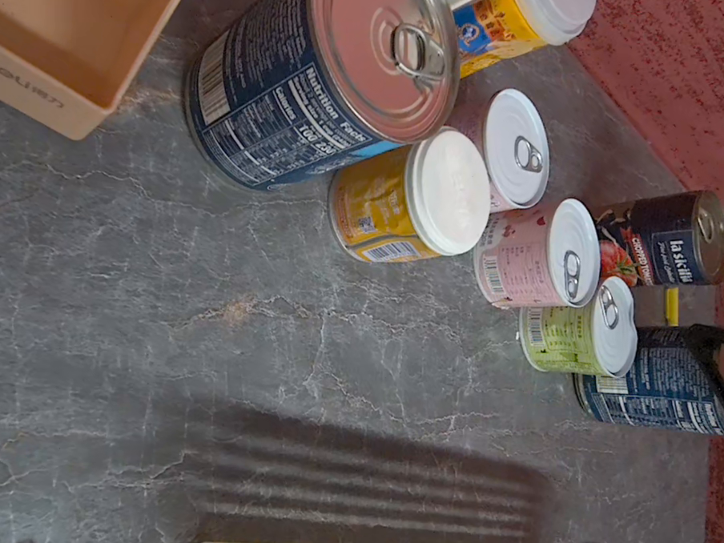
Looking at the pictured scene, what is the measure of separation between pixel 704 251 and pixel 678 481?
0.340 meters

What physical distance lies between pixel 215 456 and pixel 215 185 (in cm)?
13.4

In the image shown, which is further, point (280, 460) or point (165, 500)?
point (280, 460)

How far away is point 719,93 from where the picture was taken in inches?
25.25

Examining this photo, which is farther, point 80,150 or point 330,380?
point 330,380

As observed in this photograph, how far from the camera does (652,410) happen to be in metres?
0.477

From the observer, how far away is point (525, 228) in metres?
0.412

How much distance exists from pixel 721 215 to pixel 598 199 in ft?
0.374

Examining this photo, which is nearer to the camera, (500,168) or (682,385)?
(500,168)

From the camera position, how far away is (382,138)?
218mm

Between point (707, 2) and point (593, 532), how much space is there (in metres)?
0.475

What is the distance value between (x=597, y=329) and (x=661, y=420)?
4.18 inches

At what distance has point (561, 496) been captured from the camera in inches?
19.85

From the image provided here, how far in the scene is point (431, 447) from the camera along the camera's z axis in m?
0.390

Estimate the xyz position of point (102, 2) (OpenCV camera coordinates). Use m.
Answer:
(-0.119, -0.116, 0.235)

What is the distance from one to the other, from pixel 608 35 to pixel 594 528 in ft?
1.514

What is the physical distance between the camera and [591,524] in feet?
1.761

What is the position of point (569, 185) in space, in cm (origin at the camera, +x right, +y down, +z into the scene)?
(19.7, -7.9, 55.2)

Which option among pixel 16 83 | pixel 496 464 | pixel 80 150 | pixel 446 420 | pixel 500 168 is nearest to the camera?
pixel 16 83

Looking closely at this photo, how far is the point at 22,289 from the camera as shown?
0.712 feet

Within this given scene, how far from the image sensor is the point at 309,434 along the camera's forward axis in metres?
0.317

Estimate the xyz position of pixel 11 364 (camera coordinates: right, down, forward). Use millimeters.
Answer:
(-148, 37, 212)

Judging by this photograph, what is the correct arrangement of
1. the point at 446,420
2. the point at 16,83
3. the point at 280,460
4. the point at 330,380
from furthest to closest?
1. the point at 446,420
2. the point at 330,380
3. the point at 280,460
4. the point at 16,83
